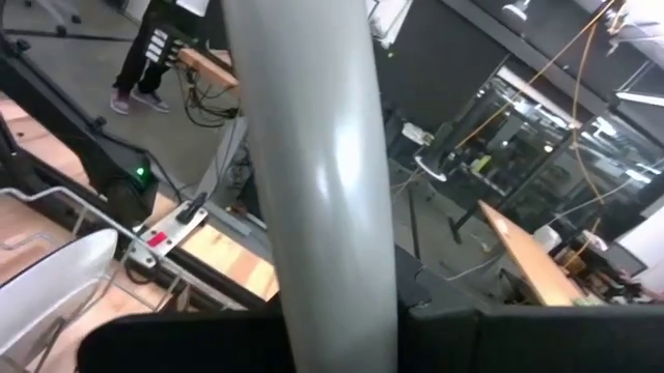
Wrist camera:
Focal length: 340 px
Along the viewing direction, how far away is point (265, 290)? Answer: About 63.3cm from the camera.
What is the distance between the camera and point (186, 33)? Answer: Close to 186.9cm.
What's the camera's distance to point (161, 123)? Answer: 252.7cm or so.
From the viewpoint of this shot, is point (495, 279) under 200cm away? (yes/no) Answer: no
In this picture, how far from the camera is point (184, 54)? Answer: It's about 168.2cm away.
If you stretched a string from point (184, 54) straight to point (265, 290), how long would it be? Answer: approx 148.1cm
